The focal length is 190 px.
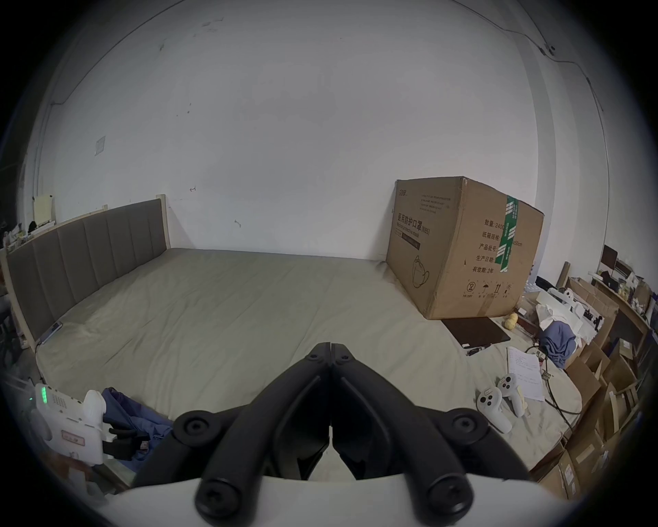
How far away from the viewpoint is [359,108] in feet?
2.845

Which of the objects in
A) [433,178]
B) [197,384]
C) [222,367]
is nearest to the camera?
[197,384]

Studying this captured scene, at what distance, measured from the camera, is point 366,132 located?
0.923 meters

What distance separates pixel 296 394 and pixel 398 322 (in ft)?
2.005

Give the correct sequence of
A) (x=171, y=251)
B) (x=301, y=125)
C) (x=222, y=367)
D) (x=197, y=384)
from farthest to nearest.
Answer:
(x=171, y=251), (x=301, y=125), (x=222, y=367), (x=197, y=384)

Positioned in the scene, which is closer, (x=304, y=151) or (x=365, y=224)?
(x=304, y=151)

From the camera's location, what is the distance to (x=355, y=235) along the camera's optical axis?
1152 millimetres

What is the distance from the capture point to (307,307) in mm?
647

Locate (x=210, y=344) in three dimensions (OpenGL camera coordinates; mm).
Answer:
(-309, -211, -425)

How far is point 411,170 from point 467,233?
67.3 centimetres

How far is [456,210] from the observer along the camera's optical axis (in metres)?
0.501

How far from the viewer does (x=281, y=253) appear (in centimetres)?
117.2

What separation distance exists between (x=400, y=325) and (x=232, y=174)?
1.156m

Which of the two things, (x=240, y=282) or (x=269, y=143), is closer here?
(x=240, y=282)

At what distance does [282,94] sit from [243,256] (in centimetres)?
98.3

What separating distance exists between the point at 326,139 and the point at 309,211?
423mm

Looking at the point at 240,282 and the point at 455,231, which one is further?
the point at 240,282

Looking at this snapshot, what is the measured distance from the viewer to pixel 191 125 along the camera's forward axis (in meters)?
0.836

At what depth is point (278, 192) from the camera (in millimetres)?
1046

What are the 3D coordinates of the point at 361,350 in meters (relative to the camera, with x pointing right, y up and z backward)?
(0.085, -0.227, -0.479)

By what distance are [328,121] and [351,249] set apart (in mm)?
767

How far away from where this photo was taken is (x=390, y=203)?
108.2cm

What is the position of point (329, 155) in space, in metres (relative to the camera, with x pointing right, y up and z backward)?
(0.002, 0.602, -0.975)
